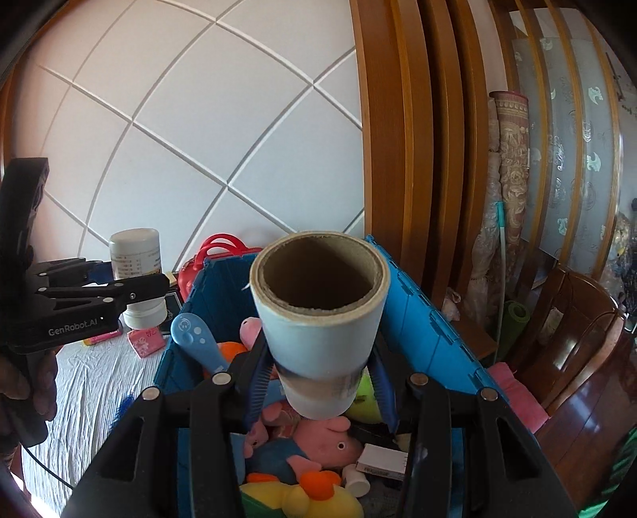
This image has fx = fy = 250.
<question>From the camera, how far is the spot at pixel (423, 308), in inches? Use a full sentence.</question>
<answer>From the lens, the spot at pixel (423, 308) is about 13.5 in away.</answer>
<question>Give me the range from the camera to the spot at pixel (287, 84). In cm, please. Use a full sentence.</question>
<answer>The spot at pixel (287, 84) is at a depth of 58.6 cm.</answer>
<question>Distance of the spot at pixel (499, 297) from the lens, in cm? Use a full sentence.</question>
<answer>The spot at pixel (499, 297) sits 96.6 cm from the camera.</answer>
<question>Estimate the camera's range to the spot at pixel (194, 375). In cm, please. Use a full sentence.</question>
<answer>The camera sees the spot at pixel (194, 375) at a depth of 31.3 cm.</answer>
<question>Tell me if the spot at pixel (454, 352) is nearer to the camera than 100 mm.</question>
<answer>No.</answer>
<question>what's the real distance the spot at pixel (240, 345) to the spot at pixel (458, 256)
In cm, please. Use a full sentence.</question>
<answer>The actual distance between the spot at pixel (240, 345) and the spot at pixel (458, 256) is close to 87.7 cm.</answer>
